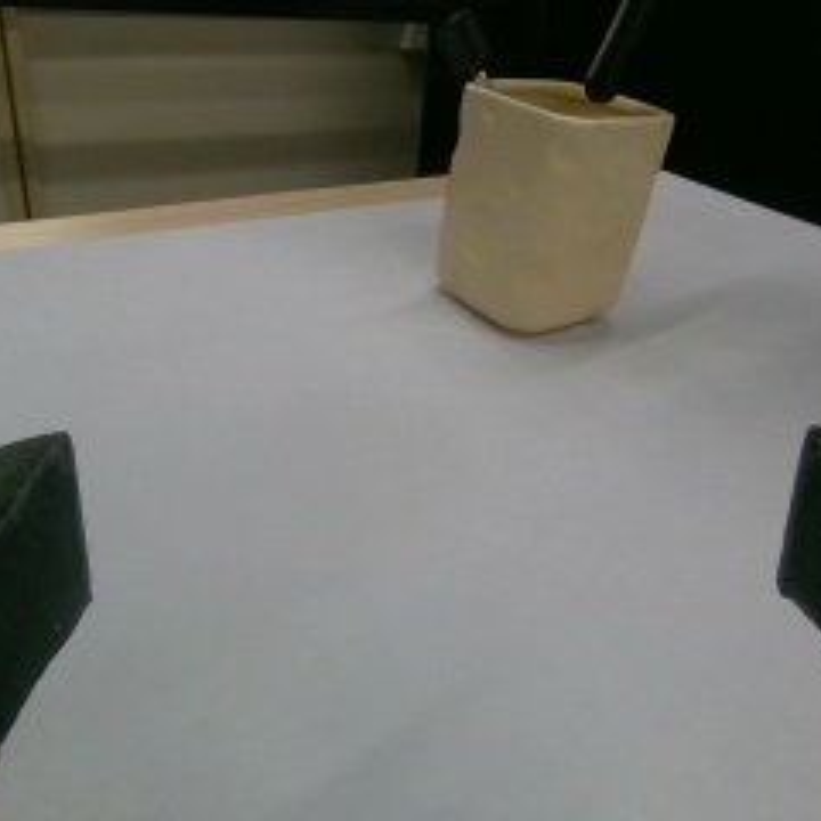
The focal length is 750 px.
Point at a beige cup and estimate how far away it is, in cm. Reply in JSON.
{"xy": [559, 155], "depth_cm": 32.6}
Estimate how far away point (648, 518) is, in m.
0.27
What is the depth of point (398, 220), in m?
0.51
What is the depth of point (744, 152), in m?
1.03
